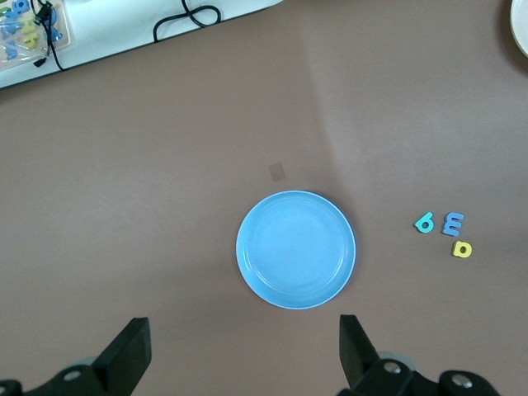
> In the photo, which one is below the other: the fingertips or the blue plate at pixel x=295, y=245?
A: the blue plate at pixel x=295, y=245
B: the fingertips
B
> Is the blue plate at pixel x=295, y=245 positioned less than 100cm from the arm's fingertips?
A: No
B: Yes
B
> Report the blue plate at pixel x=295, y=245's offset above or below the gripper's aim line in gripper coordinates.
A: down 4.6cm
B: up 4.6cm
A
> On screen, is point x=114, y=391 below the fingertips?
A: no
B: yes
B
